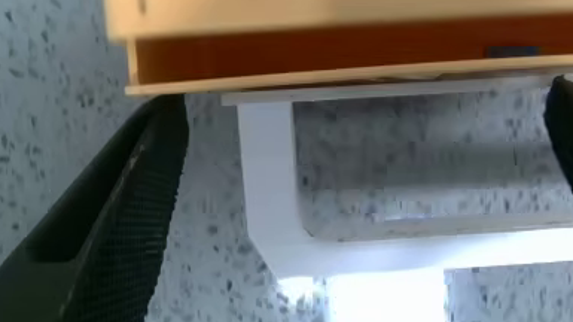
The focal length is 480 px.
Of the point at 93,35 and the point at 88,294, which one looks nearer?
the point at 88,294

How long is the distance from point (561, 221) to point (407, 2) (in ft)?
0.277

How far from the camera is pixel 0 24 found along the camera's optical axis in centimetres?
17.5

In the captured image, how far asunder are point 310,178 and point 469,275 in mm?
72

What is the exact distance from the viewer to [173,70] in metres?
0.115

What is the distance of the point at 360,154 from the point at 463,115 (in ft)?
0.132

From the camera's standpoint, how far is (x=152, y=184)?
9.8cm

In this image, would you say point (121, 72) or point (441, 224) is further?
point (121, 72)

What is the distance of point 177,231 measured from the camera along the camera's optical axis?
0.185 m

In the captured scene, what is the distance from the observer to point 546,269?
18.0 centimetres

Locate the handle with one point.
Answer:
(457, 246)

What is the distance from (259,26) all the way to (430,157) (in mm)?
102

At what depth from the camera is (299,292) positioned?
0.187 metres

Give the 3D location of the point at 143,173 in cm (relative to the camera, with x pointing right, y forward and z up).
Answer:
(-2.7, 9.3, -0.2)

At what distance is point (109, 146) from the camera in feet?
0.314

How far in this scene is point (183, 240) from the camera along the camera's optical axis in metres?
0.186

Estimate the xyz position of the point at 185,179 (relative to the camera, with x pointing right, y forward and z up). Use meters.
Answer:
(-0.037, 0.181, -0.007)

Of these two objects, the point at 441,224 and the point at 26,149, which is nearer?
the point at 441,224
